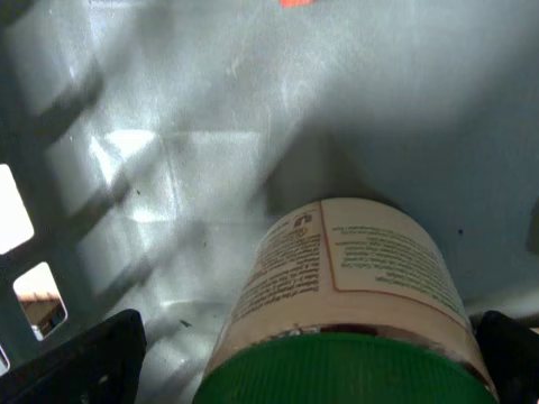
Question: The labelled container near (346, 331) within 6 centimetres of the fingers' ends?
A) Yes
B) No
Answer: A)

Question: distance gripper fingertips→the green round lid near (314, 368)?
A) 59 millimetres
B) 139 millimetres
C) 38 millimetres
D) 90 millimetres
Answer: C)

